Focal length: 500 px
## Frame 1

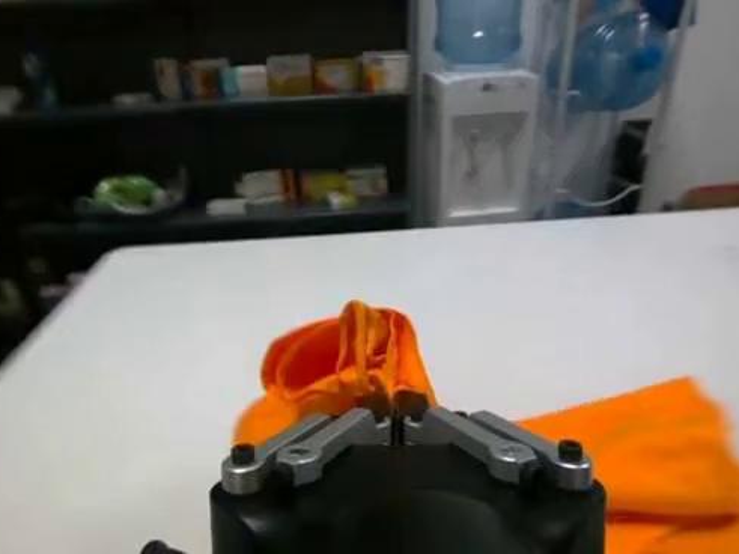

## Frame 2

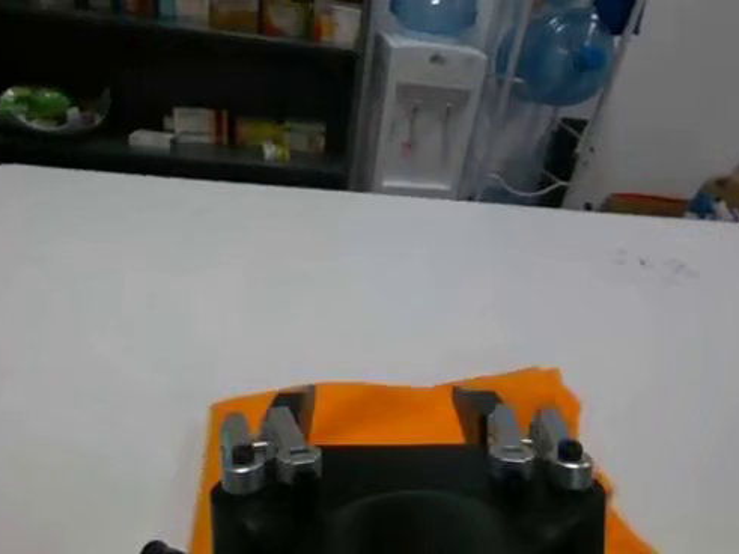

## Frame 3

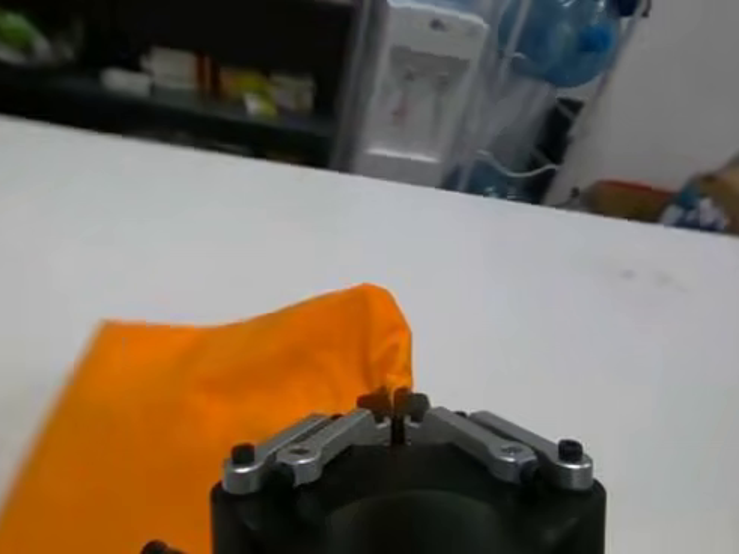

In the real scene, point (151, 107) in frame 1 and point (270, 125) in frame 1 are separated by 0.41 m, point to point.
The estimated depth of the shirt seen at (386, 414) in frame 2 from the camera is 0.37 m.
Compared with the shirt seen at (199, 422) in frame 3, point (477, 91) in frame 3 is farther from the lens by 1.56 m.
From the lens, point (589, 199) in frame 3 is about 2.16 m away.
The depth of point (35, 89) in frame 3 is 1.41 m.
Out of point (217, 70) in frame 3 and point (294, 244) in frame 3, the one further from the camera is point (217, 70) in frame 3.
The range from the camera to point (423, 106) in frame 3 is 1.50 m.
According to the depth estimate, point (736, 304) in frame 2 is 0.59 m from the camera.
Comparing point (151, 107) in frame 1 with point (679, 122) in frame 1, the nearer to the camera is point (151, 107) in frame 1.
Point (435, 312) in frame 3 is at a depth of 0.49 m.
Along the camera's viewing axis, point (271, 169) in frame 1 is 1.86 m out.
